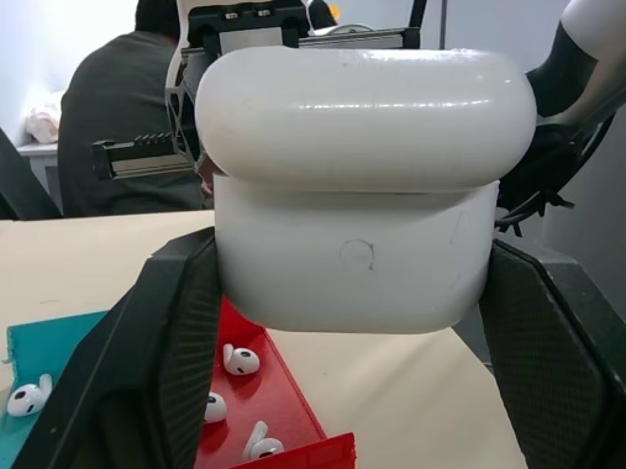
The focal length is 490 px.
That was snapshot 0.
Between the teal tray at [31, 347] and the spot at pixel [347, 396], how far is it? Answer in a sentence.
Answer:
The Euclidean distance from the spot at pixel [347, 396] to the teal tray at [31, 347] measures 20.0 cm.
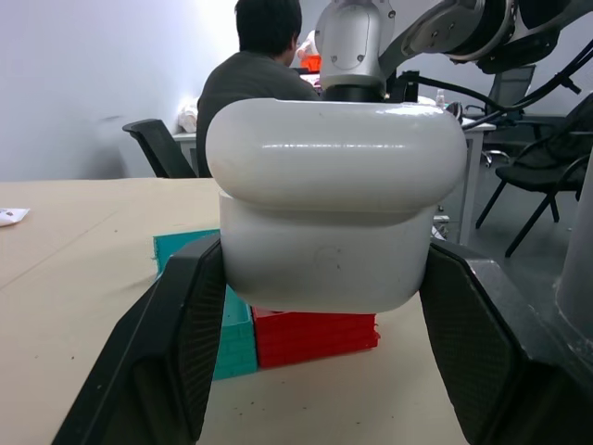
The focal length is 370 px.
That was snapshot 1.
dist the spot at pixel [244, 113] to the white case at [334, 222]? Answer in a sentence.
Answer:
In the real scene, the spot at pixel [244, 113] and the white case at [334, 222] are separated by 3.0 cm, point to point.
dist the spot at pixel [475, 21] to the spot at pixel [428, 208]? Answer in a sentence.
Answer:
Measured point to point, the spot at pixel [475, 21] and the spot at pixel [428, 208] are 26.8 cm apart.
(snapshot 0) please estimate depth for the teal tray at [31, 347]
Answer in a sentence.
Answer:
The teal tray at [31, 347] sits 30.4 cm from the camera.
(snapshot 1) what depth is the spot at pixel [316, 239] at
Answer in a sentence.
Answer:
The spot at pixel [316, 239] lies at roughly 8.2 cm from the camera.
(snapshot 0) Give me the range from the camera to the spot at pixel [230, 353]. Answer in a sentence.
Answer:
The z-distance from the camera to the spot at pixel [230, 353] is 31.0 cm.
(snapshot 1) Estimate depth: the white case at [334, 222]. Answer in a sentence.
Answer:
The white case at [334, 222] appears at a camera distance of 8.0 cm.
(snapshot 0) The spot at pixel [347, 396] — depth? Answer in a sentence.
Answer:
Looking through the camera, the spot at pixel [347, 396] is about 30.3 cm away.
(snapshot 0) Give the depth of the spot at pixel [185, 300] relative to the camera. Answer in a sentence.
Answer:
The range from the camera to the spot at pixel [185, 300] is 7.2 cm.
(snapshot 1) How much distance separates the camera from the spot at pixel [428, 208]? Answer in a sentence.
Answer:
The scene depth at the spot at pixel [428, 208] is 8.2 cm.
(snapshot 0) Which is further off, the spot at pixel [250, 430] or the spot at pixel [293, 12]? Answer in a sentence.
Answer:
Comparing how far the spot at pixel [250, 430] and the spot at pixel [293, 12] are from the camera, the farther is the spot at pixel [250, 430].
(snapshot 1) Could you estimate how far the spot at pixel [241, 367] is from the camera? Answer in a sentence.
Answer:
The spot at pixel [241, 367] has a depth from the camera of 22.6 cm.
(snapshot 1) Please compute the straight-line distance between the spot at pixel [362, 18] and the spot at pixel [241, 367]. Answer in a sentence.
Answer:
The segment joining the spot at pixel [362, 18] and the spot at pixel [241, 367] has a length of 26.9 cm.
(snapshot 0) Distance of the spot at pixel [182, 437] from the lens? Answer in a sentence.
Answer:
The estimated depth of the spot at pixel [182, 437] from the camera is 7.1 cm.
